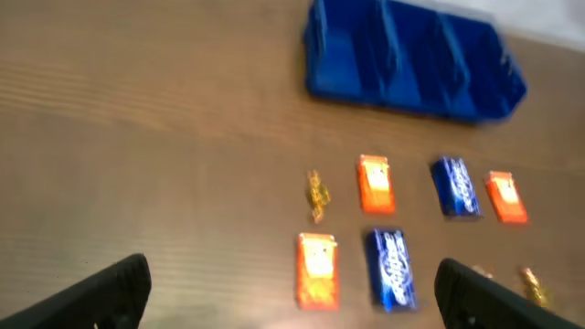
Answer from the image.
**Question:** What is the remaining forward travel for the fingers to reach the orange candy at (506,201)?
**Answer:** 274 mm.

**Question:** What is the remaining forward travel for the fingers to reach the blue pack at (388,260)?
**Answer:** 164 mm.

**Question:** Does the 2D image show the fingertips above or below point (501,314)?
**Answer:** In the 2D image, the fingertips are above point (501,314).

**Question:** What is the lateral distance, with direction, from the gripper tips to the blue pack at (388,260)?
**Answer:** My estimate is 95 mm to the right.

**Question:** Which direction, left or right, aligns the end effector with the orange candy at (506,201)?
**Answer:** Going by the photo, right.

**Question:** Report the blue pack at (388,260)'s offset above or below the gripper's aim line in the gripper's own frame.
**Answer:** The gripper's vertical error to the blue pack at (388,260), expressed in its own frame, is 148 mm down.

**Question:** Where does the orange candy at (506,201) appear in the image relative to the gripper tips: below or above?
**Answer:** The orange candy at (506,201) appears above the gripper tips in the image.

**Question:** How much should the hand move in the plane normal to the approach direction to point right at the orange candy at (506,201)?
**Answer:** Go 275 mm to the right and 142 mm down.

